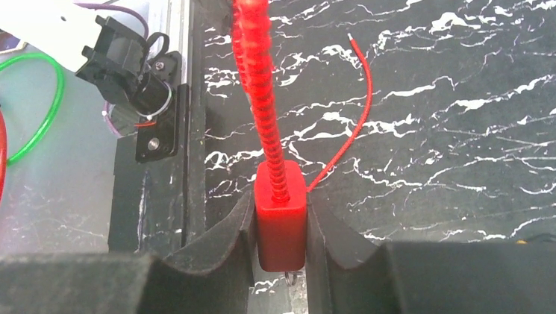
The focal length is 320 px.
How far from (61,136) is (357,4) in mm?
550

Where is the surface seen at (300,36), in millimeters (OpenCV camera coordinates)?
(34, -180, 484)

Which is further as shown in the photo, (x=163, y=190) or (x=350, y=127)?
(x=163, y=190)

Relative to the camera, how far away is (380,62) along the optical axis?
42.1cm

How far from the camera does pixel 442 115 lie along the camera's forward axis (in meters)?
0.37

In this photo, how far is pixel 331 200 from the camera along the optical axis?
375 millimetres

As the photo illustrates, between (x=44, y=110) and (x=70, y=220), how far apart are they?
0.26m

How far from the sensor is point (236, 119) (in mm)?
466

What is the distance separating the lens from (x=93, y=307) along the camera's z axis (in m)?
0.03

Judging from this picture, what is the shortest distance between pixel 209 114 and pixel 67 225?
0.907ft

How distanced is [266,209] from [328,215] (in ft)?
0.07

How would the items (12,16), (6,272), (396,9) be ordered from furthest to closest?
(396,9)
(12,16)
(6,272)

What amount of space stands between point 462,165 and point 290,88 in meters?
0.24

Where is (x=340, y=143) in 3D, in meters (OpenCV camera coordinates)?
(0.078, -0.017, 0.398)

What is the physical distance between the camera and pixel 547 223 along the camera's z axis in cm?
29.6

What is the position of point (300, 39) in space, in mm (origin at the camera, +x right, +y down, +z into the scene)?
(34, -176, 482)

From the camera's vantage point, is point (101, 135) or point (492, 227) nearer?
point (492, 227)

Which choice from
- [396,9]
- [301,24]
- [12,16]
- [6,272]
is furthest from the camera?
[301,24]

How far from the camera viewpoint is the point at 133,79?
426mm

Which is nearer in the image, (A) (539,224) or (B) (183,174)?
(A) (539,224)

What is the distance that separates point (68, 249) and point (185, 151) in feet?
0.74

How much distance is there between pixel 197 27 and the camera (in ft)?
1.88

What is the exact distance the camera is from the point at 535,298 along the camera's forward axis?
0.03 metres
